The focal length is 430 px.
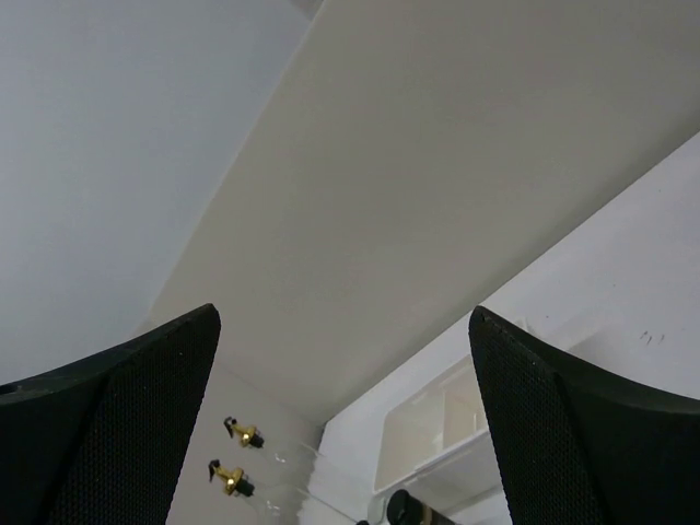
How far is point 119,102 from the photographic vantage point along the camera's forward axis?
853 mm

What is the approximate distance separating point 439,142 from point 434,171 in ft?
0.17

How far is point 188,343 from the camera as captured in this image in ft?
0.40

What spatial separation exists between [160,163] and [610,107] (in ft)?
2.77

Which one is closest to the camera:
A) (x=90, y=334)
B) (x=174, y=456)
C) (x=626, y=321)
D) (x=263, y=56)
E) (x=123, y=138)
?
(x=174, y=456)

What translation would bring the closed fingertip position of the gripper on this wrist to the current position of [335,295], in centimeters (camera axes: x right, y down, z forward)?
(-4.7, 5.9, 77.8)

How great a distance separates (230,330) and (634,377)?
844 millimetres

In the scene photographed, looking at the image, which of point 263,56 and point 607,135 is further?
point 263,56

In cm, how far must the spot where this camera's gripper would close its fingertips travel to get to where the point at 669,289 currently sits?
50.1

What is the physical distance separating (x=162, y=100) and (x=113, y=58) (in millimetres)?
114

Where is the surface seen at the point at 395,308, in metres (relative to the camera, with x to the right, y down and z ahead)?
(0.076, 0.106, 0.924)

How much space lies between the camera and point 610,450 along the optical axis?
0.06 metres

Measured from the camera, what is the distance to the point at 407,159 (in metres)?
0.74

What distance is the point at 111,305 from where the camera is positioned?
109.7 centimetres

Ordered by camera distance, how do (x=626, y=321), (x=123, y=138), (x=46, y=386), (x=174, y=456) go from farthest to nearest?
(x=123, y=138) > (x=626, y=321) > (x=174, y=456) > (x=46, y=386)

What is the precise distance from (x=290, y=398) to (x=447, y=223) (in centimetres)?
66.1

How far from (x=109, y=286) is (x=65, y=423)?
3.782ft

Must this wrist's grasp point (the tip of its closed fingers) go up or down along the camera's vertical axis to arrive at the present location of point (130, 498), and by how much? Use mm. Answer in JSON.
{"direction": "down", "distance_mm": 33}

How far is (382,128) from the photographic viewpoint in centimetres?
71.8

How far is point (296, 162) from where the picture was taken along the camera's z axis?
0.78 meters

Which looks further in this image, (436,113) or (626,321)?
(436,113)

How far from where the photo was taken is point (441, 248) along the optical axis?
825 millimetres

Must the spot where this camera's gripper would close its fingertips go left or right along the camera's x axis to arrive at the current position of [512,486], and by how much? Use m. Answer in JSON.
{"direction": "right", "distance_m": 0.044}

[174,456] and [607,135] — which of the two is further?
[607,135]

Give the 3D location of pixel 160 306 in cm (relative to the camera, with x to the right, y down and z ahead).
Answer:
(-48.2, 11.5, 103.2)

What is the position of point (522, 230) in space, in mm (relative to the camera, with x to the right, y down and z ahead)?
(296, -53, 780)

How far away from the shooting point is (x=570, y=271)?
66.4 centimetres
